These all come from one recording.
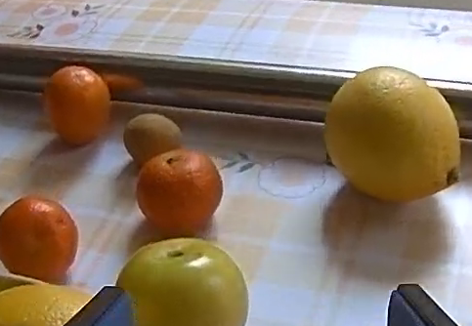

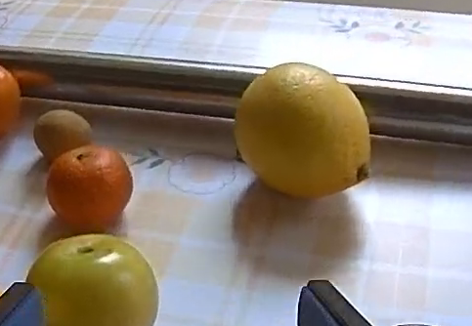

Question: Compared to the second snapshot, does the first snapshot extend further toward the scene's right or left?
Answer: left

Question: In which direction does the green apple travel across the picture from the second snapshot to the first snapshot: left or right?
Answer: right

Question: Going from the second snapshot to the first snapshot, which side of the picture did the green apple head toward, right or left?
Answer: right

